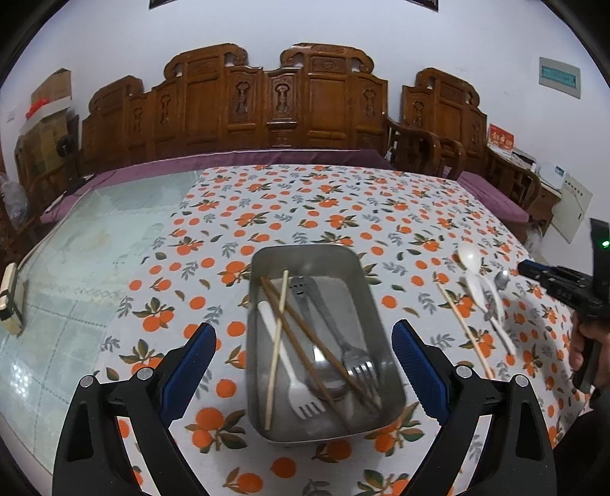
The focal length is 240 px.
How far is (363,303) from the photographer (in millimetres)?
252

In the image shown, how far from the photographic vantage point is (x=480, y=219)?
49.0 centimetres

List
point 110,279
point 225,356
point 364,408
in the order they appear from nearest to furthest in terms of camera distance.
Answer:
point 364,408, point 225,356, point 110,279

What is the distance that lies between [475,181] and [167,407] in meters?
1.510

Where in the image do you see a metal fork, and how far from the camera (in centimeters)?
(342, 347), 23.5 centimeters

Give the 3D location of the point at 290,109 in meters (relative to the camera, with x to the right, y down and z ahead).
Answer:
(-0.075, -0.813, 1.082)

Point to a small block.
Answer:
[9, 301]

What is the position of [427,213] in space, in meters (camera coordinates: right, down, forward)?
(0.279, -0.105, 0.474)

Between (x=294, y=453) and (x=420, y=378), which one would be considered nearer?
(x=420, y=378)

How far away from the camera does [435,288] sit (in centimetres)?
30.6

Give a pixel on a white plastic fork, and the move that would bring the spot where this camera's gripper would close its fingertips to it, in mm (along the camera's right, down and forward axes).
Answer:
[289,366], offset (-15, 70, 84)

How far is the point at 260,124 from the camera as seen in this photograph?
1109 millimetres

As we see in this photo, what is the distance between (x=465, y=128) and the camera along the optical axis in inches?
43.46

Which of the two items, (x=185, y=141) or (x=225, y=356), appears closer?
(x=225, y=356)

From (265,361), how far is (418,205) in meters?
0.480

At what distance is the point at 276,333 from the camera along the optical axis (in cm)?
23.8

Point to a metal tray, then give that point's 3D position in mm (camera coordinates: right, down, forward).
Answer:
(267, 260), at (-45, 0, 281)

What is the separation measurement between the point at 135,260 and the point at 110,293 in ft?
0.255

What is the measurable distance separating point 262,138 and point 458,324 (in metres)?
1.238

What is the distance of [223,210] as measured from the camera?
441 mm

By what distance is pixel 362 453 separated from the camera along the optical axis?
0.498ft
